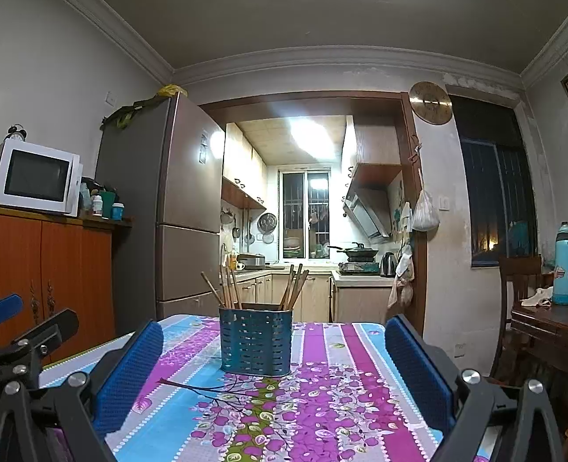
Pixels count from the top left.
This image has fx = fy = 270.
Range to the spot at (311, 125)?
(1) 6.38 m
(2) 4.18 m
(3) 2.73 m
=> 3
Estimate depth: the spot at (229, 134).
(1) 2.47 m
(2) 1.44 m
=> 1
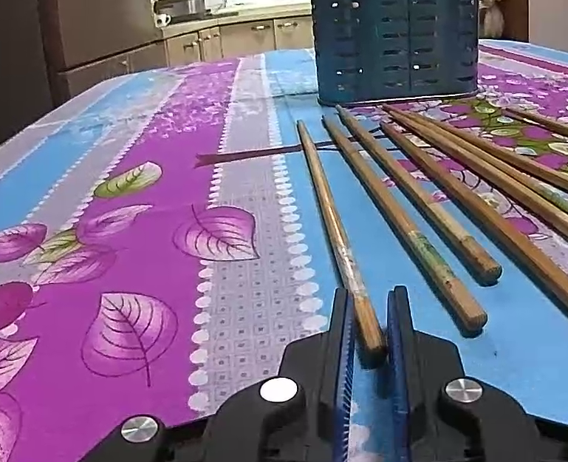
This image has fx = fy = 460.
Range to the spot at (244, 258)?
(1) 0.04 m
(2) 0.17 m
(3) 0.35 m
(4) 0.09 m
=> 2
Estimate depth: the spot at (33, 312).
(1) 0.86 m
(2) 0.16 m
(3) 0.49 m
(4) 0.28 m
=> 2
